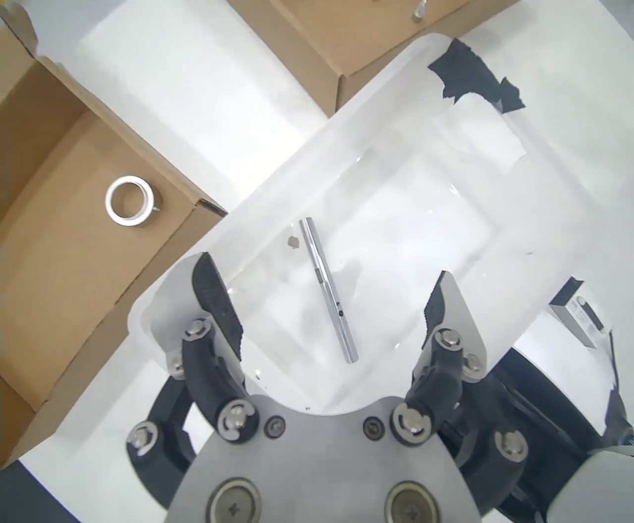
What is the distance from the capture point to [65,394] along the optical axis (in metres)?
0.22

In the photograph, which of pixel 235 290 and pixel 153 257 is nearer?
pixel 153 257

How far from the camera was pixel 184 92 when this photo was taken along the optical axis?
248 mm

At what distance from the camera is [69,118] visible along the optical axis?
0.777 feet

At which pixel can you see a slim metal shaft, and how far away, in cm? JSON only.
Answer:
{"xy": [327, 289], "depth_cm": 24.2}

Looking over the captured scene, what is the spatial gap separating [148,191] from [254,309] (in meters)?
0.16

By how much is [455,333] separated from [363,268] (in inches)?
6.45

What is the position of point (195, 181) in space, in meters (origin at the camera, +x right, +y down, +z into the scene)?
(-0.122, -0.086, 0.248)

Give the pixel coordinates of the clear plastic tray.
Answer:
(495, 208)

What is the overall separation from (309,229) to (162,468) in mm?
204

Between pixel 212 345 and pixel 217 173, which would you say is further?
pixel 217 173

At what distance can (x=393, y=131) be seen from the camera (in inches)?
9.99

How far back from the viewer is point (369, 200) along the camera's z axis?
9.85 inches

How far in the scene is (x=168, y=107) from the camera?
247mm

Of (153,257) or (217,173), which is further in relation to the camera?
(217,173)

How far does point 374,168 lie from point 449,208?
9.3cm

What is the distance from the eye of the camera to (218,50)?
0.25 metres

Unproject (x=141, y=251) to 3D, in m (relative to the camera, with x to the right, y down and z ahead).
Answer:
(-0.181, -0.011, 0.248)

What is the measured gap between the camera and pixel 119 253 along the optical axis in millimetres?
248
